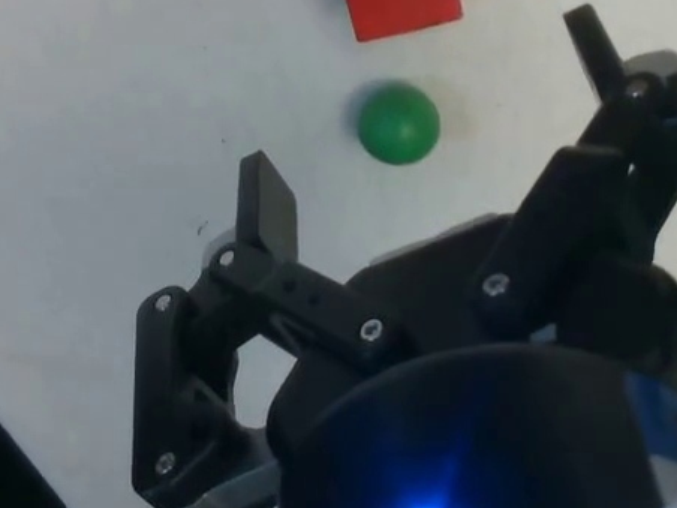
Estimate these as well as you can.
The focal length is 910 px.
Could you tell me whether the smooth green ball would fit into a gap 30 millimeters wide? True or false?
false
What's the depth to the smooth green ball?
approx. 470 millimeters
